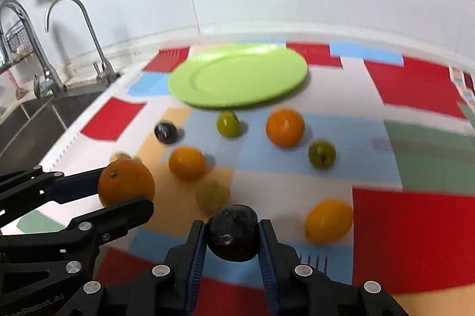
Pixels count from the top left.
Q: Could you tell me whether the orange @ (285,126) would fit into a gap 1 inch wide?
A: no
Q: Give an estimate of the distance between the orange @ (285,126) and the green plate @ (237,75). Tell me briefly.
A: Taking depth into account, the orange @ (285,126) and the green plate @ (237,75) are 7.1 inches apart.
Q: depth from camera for the orange @ (285,126)
Tell me briefly.
A: The camera sees the orange @ (285,126) at a depth of 8.4 inches.
